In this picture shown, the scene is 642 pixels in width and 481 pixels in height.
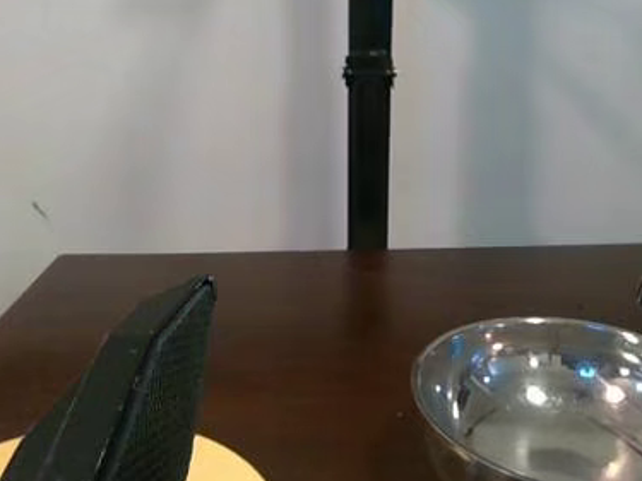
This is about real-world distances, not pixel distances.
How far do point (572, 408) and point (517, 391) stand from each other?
32 millimetres

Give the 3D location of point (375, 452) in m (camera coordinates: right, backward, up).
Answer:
(0.033, -0.410, -0.124)

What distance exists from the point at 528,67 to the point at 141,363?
3.126 feet

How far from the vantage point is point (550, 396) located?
393 millimetres

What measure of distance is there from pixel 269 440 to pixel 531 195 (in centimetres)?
70.2

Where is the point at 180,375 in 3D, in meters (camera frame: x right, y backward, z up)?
(-0.018, -0.093, -0.018)

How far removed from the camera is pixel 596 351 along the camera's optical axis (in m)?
0.401

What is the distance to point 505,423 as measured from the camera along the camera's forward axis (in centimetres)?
36.9

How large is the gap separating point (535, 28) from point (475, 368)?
26.90 inches

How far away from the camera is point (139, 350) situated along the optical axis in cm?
8.5

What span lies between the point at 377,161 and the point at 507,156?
0.261 m

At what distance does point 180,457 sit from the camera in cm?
9.2

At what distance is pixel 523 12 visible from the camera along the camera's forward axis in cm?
92.2

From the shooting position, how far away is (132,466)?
0.246 feet

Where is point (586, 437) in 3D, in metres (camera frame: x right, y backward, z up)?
(0.144, -0.372, -0.107)

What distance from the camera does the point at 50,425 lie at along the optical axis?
7.6 cm

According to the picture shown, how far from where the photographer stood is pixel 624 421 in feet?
1.234

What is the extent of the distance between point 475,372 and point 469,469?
81mm
